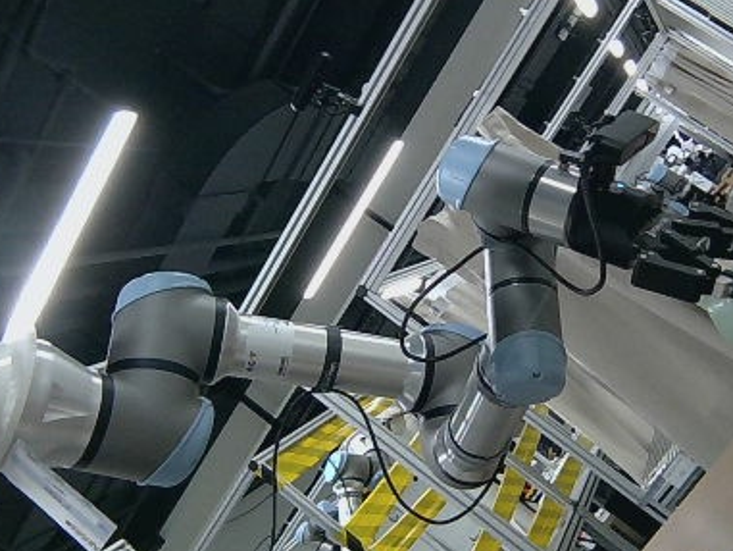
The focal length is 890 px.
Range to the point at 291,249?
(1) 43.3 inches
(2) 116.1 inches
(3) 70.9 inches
3
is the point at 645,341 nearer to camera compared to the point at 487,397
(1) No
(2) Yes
1
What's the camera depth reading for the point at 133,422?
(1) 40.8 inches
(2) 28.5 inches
1
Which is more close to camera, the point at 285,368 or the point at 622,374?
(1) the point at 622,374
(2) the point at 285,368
2
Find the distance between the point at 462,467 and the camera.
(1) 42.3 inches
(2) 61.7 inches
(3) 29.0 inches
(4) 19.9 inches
1
